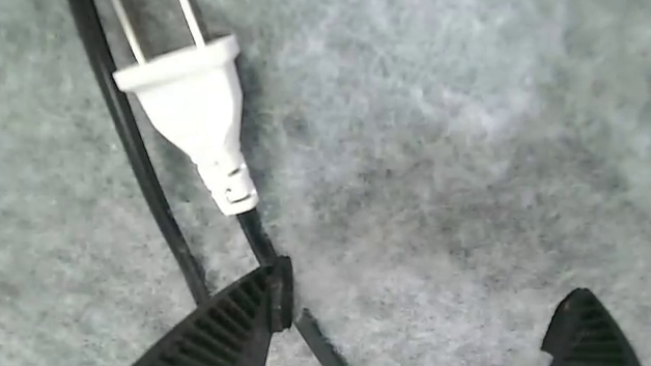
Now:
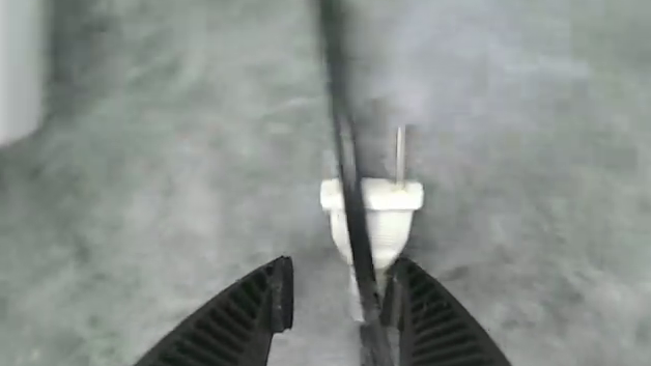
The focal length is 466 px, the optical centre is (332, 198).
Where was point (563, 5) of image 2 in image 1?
out of view
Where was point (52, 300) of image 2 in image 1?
out of view
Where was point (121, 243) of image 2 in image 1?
out of view
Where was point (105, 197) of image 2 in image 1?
out of view
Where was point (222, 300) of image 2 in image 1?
on the gripper
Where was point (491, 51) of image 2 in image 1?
out of view
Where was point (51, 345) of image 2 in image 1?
out of view
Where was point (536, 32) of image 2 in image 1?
out of view
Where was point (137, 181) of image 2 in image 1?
out of view
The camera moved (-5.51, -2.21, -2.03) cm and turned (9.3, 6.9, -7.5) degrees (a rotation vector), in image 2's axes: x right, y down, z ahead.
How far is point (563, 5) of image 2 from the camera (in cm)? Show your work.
Same point in image 1: out of view, so can't triangulate
Depth ≈ 10.5 cm
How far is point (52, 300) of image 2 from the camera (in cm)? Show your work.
Same point in image 1: out of view, so can't triangulate
Depth ≈ 12.6 cm
